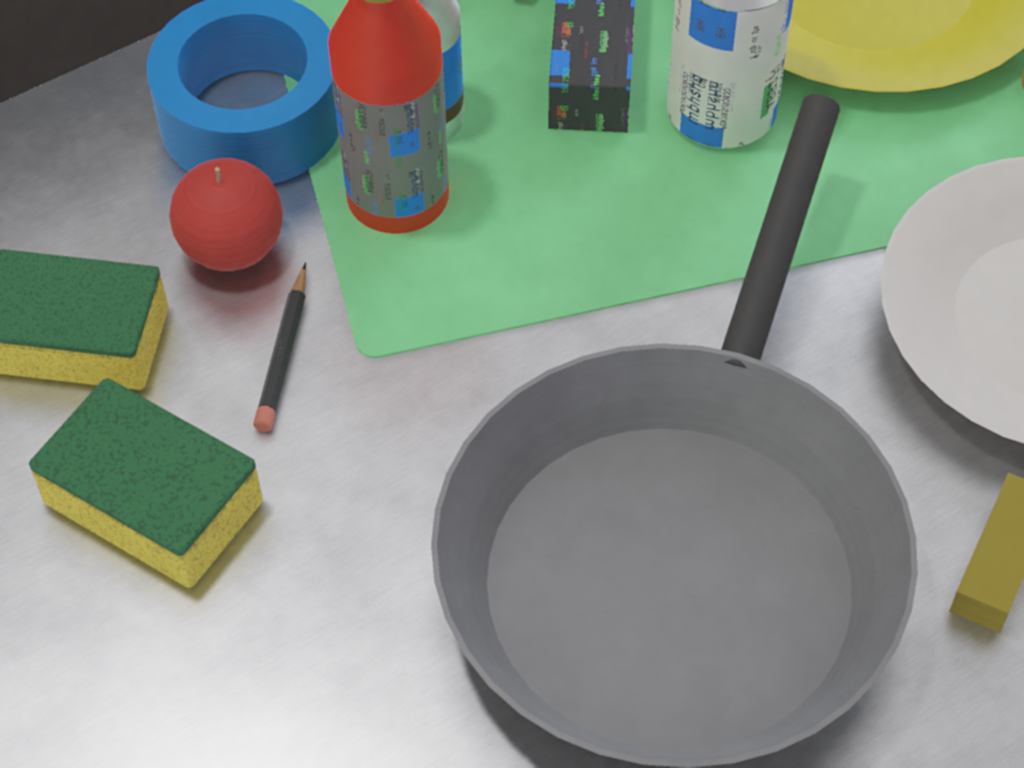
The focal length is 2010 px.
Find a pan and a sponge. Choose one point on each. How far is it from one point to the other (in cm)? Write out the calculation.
Pan: at (681, 534), depth ~ 104.4 cm
Sponge: at (147, 481), depth ~ 102.4 cm
Gap in the image plane ~ 27.5 cm
Depth gap = 104.4 - 102.4 = 2.0 cm
Straight-line distance = sqrt(gap in the image plane**2 + depth gap**2) = sqrt(27.5**2 + 2.0**2) = 27.6 cm
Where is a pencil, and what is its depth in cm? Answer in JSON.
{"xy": [281, 354], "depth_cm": 110.4}
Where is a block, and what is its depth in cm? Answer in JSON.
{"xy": [995, 562], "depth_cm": 101.3}
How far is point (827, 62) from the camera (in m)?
1.216
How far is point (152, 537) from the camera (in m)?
1.006
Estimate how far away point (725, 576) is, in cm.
103.0
